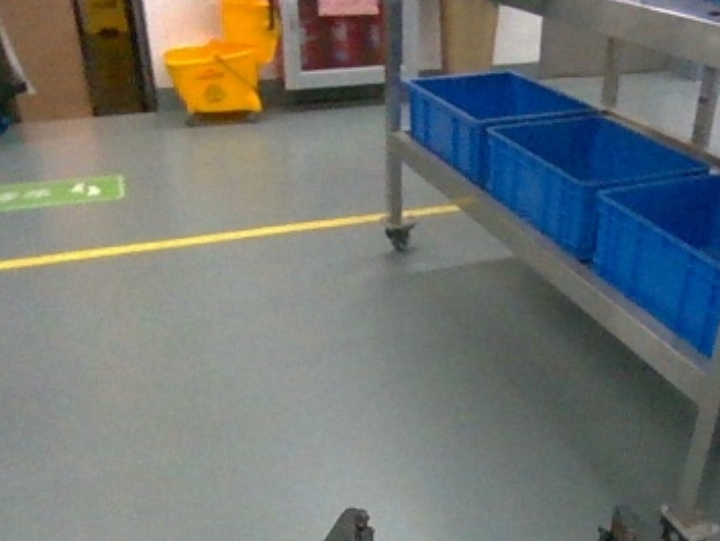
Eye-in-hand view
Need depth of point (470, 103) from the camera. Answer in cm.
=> 240.4 cm, roughly.
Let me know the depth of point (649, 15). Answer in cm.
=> I'd estimate 129.7 cm.
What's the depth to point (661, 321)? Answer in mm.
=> Depth: 1397 mm.
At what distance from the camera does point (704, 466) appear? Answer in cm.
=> Approximately 126.7 cm.
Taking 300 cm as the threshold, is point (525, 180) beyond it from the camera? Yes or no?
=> no
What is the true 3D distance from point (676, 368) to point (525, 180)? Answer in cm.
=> approx 62.2 cm
